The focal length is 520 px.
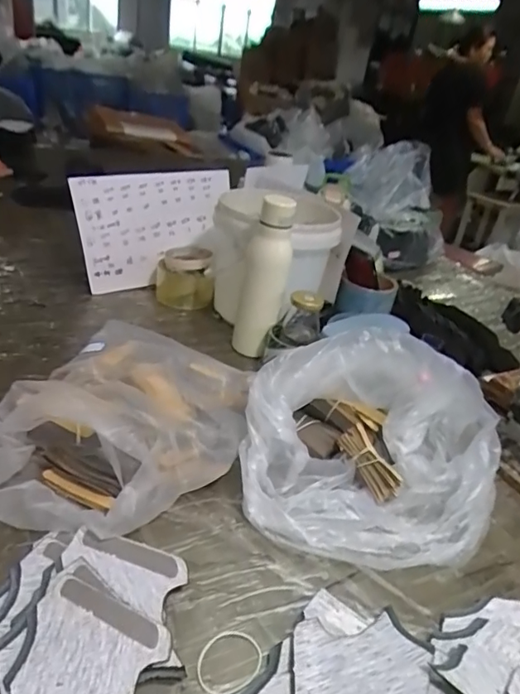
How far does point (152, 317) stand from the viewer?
2.824ft

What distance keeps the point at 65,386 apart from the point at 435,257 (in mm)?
1012

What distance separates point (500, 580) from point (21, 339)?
0.67 meters

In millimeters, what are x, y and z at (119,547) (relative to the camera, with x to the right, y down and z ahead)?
(-124, 176, 455)

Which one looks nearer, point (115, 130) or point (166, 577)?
point (166, 577)

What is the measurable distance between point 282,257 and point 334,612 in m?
0.45

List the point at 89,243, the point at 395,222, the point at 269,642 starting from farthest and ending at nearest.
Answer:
the point at 395,222 → the point at 89,243 → the point at 269,642

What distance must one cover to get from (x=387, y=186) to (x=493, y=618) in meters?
0.96

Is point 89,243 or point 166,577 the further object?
point 89,243

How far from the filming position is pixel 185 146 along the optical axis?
2.07 m

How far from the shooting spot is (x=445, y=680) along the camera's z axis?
0.39 meters

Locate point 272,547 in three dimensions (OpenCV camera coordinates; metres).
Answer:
(0.012, 0.192, 0.495)

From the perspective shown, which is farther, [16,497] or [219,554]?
[219,554]

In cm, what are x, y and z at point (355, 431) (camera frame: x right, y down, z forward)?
(11.3, 10.0, 60.8)

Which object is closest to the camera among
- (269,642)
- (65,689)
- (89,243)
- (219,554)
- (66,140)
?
(65,689)

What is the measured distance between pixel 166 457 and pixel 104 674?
0.20 metres

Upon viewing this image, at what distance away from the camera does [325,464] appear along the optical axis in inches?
23.26

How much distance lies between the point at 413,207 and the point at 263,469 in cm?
87.5

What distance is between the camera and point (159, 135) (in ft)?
6.42

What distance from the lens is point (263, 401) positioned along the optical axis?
0.56m

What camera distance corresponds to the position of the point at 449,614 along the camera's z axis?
461 millimetres

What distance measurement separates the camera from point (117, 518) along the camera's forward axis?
1.508ft

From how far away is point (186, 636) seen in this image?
1.340 feet
